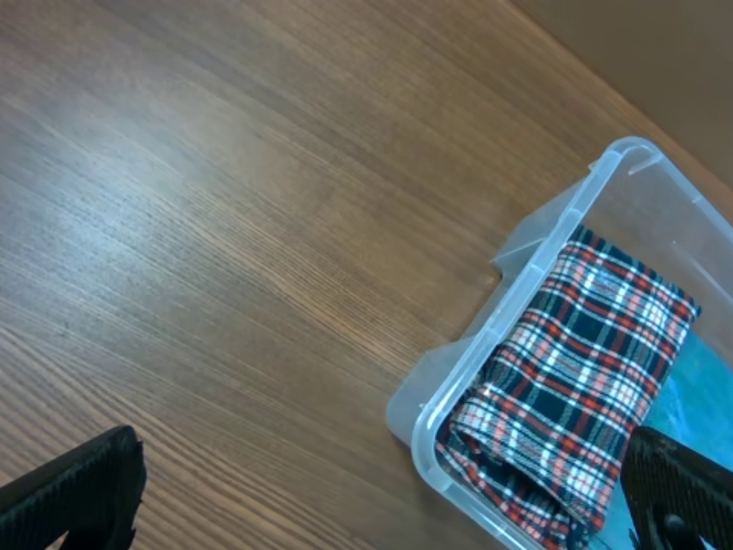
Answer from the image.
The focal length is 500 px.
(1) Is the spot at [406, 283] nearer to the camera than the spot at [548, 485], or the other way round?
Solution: the spot at [548, 485]
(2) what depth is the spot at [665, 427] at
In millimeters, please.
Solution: around 398 millimetres
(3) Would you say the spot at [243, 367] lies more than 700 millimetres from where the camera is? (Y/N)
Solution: N
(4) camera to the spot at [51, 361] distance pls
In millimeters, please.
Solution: around 347 millimetres
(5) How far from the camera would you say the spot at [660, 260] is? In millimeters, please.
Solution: around 401 millimetres
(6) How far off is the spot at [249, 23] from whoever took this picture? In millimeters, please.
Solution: around 426 millimetres
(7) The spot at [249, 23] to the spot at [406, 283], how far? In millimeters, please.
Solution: around 259 millimetres
